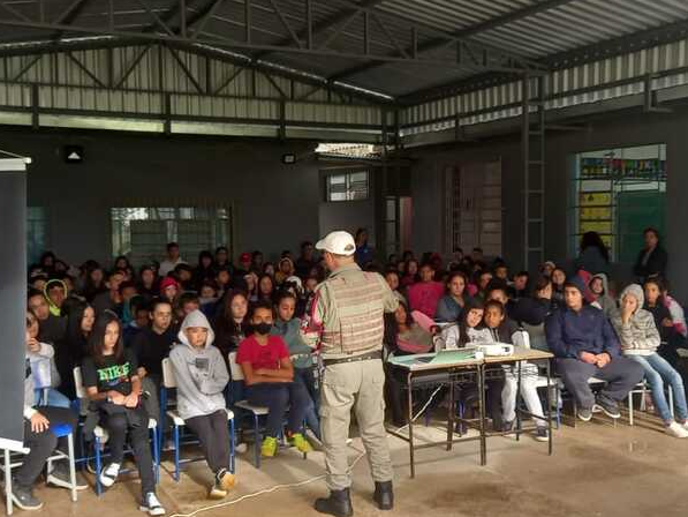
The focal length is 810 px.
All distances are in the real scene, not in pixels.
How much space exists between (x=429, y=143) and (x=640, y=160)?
404cm

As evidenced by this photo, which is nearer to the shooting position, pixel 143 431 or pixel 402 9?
pixel 143 431

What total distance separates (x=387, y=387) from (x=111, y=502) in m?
2.54

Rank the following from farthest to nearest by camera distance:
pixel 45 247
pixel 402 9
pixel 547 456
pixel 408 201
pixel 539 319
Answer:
pixel 408 201, pixel 45 247, pixel 402 9, pixel 539 319, pixel 547 456

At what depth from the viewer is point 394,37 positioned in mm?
11267

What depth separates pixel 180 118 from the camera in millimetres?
13471

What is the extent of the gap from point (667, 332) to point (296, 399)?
140 inches

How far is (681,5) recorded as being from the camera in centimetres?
876

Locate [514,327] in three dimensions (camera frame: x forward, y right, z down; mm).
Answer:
(6791, 1437, 578)

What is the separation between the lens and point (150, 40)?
1341cm

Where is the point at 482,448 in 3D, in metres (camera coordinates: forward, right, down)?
(5.57, 0.95, 1.31)

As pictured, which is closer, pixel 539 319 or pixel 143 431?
pixel 143 431

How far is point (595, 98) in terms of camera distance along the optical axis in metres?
10.9

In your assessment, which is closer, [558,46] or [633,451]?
[633,451]

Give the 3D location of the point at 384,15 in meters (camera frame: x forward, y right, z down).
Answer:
(10.54, 0.53, -3.14)

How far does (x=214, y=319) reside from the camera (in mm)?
6778

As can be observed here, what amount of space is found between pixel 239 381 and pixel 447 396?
1924 mm

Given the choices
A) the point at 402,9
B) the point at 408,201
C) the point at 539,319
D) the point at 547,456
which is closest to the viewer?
the point at 547,456

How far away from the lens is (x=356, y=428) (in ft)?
21.8

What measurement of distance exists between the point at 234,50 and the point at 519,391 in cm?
906

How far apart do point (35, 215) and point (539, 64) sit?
8.17 m

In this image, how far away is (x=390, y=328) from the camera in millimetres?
6918

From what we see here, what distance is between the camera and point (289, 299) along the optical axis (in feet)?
21.1
